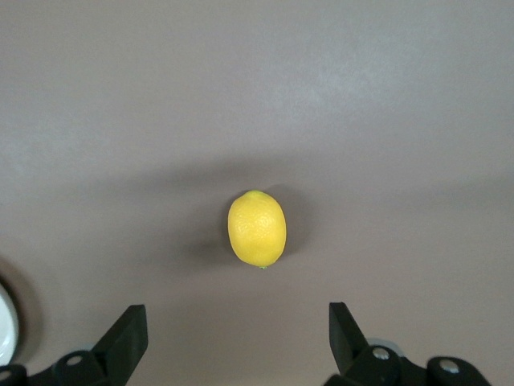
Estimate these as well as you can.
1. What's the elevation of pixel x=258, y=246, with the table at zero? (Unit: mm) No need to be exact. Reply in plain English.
It's 48mm up.
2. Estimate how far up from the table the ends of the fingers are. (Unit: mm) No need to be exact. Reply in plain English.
I'd estimate 216mm.
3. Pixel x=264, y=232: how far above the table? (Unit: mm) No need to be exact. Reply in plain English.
It's 47mm up.
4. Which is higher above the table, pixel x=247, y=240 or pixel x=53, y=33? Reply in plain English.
It's pixel x=247, y=240.
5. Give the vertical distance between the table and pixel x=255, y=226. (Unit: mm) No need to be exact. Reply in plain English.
It's 46mm up.
